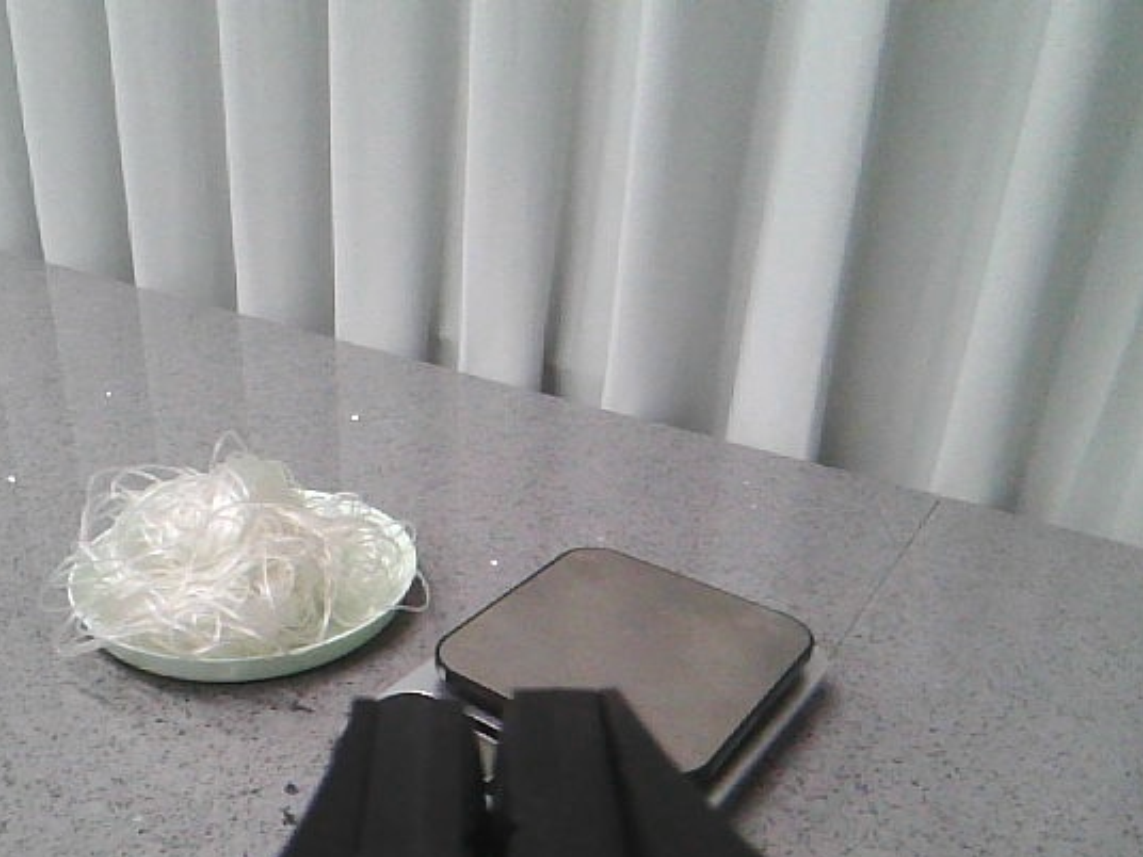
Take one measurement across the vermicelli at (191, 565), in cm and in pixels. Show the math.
True size ≈ 19.0 cm
Edges: (62, 590), (406, 526)
Size in the image = √((406 − 62)² + (590 − 526)²) = 350 px
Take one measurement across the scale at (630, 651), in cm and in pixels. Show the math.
True size ≈ 17.2 cm
Edges: (439, 643), (811, 699)
Size in the image = √((811 − 439)² + (699 − 643)²) = 376 px
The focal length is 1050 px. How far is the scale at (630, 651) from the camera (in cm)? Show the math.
Distance = focal length × true size ÷ size in the image = 1050 × 17.2 ÷ 376 = 48.0 cm
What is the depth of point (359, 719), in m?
0.104
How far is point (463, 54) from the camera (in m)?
0.843
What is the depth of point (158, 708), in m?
0.494
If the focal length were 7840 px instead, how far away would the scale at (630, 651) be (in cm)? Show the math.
Distance = focal length × true size ÷ size in the image = 7840 × 17.2 ÷ 376 = 358.6 cm
